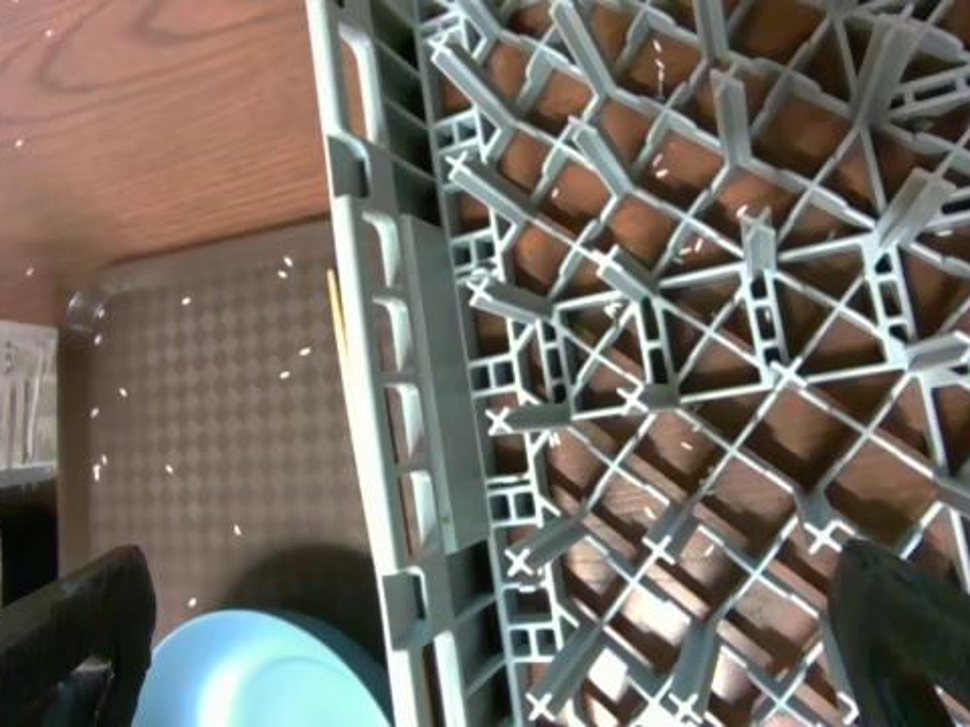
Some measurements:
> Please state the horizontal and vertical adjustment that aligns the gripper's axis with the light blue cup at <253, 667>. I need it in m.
left 0.147 meters, down 0.259 meters
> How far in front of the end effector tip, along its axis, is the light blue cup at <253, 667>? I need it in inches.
8.1 inches
